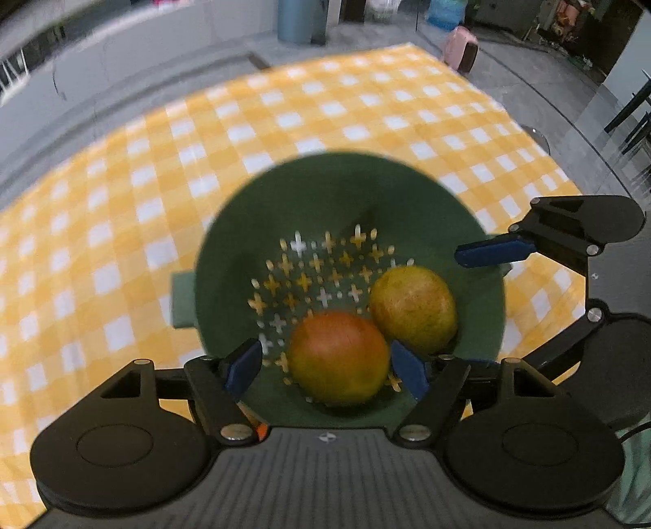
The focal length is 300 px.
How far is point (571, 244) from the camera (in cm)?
12.1
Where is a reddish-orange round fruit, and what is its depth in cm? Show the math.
Location: (340, 358)
Endpoints: (338, 311), (338, 405)
Size in pixels = 405 - 311 = 94 px
Actual size ~ 6.0 cm
Depth = focal length * actual size / size in pixels = 300 * 6.0 / 94 = 19.1 cm
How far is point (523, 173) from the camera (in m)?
0.352
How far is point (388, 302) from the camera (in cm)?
20.0
